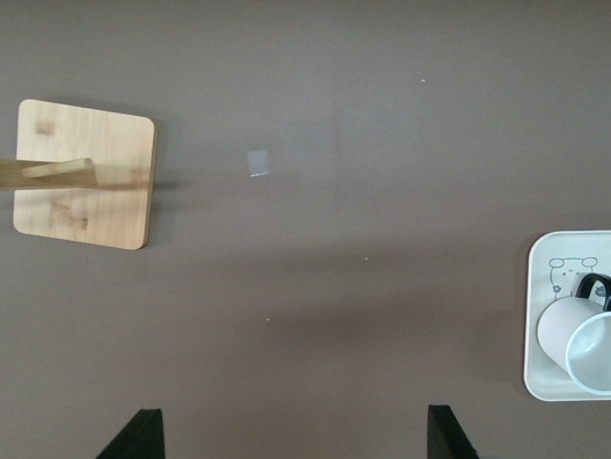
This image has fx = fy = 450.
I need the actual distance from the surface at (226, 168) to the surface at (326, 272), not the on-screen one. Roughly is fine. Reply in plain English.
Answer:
A string stretched from the surface at (226, 168) to the surface at (326, 272) would measure 18 centimeters.
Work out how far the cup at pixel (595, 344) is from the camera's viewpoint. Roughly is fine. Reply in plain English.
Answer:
The distance between the lens and the cup at pixel (595, 344) is 55 centimeters.
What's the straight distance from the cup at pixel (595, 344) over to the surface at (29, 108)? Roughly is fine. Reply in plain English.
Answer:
The straight-line distance between the cup at pixel (595, 344) and the surface at (29, 108) is 75 centimeters.
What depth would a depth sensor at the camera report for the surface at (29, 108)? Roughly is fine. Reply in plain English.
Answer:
From the viewpoint of this photo, the surface at (29, 108) is 55 centimeters away.
